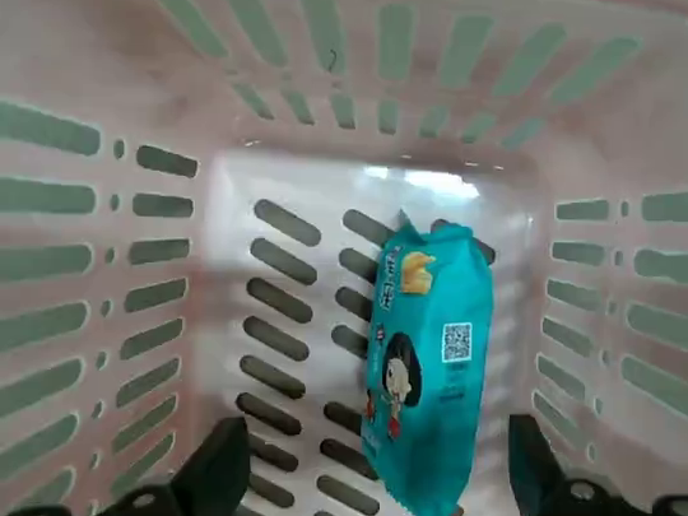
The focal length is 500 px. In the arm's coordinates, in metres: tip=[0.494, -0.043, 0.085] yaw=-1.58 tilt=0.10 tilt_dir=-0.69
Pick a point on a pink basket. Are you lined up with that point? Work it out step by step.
Pink basket: at (664, 108)
Spot straight below the gripper: (382, 379)
Gap right in the image ≈ 0.073 m
Gap up in the image ≈ 0.091 m
Image right, in the arm's axes = (cos(yaw), sin(yaw)) = (cos(-1.58), sin(-1.58)) = (-0.009, -1.000)
Image up, in the arm's axes = (-sin(yaw), cos(yaw)) = (1.000, -0.009)
Move = gap right * image right + gap up * image up = 0.073 * (-0.009, -1.000) + 0.091 * (1.000, -0.009) = (0.090, -0.074) m
New position = tip + move = (0.494, -0.043) + (0.090, -0.074) = (0.584, -0.117) m
Distance to move = sqrt(0.090^2 + (-0.074)^2) = 0.117 m
Lined up (within 0.02 m)? 0.117 >= 0.02, so no
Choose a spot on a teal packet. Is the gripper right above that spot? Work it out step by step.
Teal packet: at (427, 363)
Spot straight below the gripper: (382, 379)
Gap right in the image ≈ 0.018 m
Gap up in the image ≈ 0.011 m
Image right, in the arm's axes = (cos(yaw), sin(yaw)) = (cos(-1.58), sin(-1.58)) = (-0.009, -1.000)
Image up, in the arm's axes = (-sin(yaw), cos(yaw)) = (1.000, -0.009)
Move = gap right * image right + gap up * image up = 0.018 * (-0.009, -1.000) + 0.011 * (1.000, -0.009) = (0.011, -0.018) m
New position = tip + move = (0.494, -0.043) + (0.011, -0.018) = (0.505, -0.061) m
Distance to move = sqrt(0.011^2 + (-0.018)^2) = 0.021 m
Lined up (within 0.02 m)? 0.021 >= 0.02, so no
